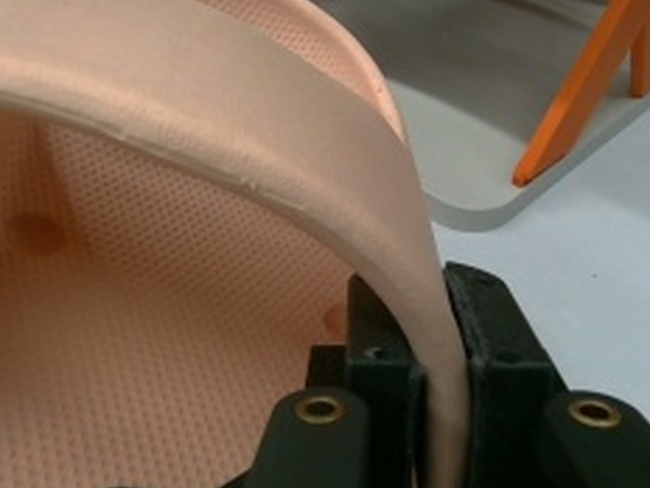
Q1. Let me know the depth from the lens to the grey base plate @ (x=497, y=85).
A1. 12.6 inches.

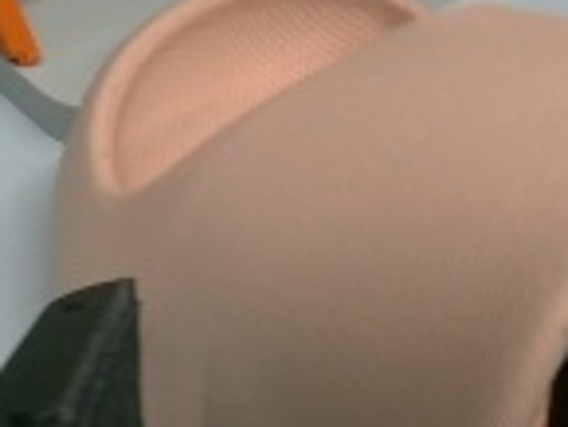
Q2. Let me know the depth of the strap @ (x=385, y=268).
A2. 3.4 inches.

